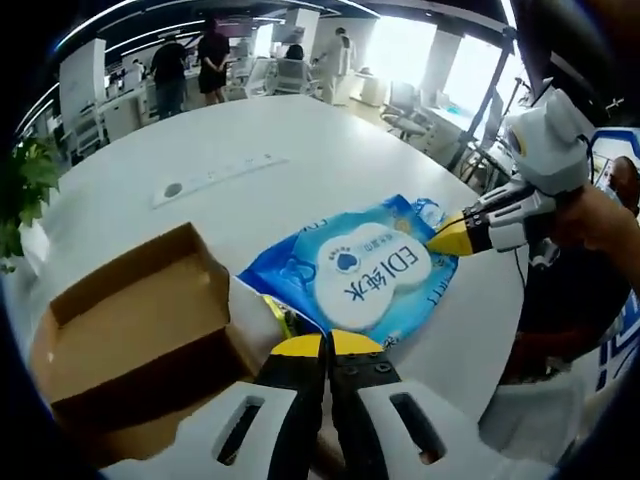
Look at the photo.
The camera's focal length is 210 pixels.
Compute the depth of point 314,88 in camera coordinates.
The depth is 2383 millimeters.

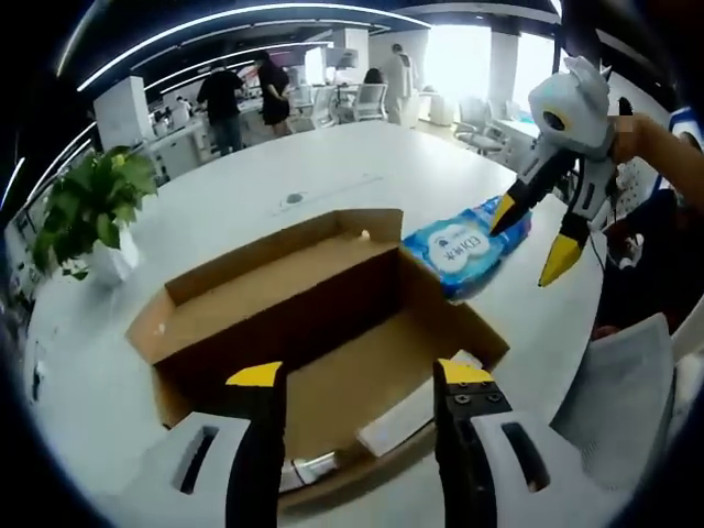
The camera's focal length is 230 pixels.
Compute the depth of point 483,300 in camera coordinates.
The depth is 294 millimeters.

